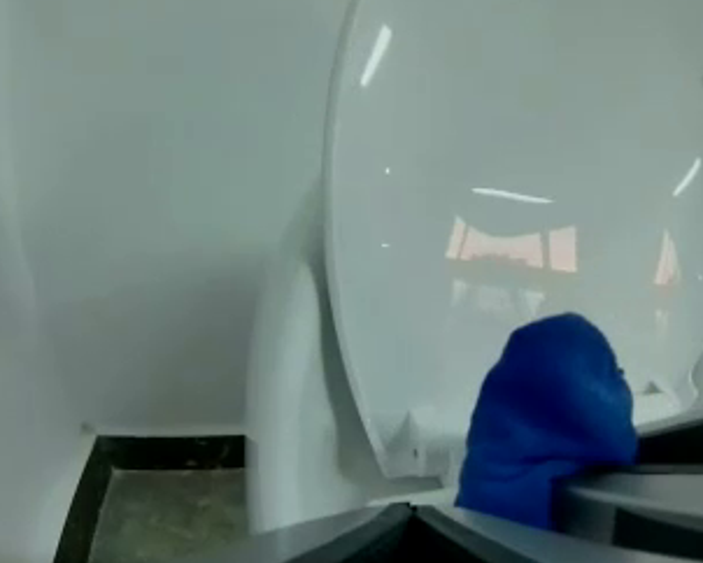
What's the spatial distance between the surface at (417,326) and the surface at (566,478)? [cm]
Roughly 10.0 cm.
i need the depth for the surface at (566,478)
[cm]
Roughly 9.7 cm.
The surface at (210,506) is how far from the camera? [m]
Roughly 0.538 m.
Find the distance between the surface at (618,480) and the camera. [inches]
Roughly 3.2 in.
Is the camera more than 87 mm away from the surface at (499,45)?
Yes.
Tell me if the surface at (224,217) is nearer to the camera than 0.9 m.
Yes.
